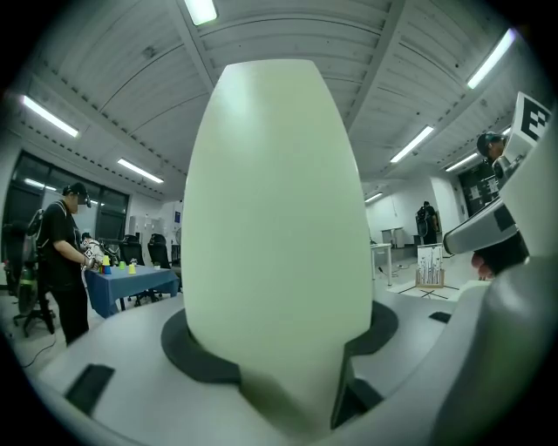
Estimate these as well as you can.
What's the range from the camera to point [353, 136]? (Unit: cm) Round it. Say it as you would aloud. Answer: two hundred nineteen centimetres
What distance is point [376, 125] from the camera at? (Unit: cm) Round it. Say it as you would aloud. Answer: one hundred eighty-two centimetres
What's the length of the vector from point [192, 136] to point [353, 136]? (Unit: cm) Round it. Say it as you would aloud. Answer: three hundred six centimetres
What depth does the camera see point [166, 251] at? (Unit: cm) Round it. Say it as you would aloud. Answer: one hundred forty-two centimetres
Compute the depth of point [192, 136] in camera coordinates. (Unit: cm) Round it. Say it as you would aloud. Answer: one hundred eighty-seven centimetres
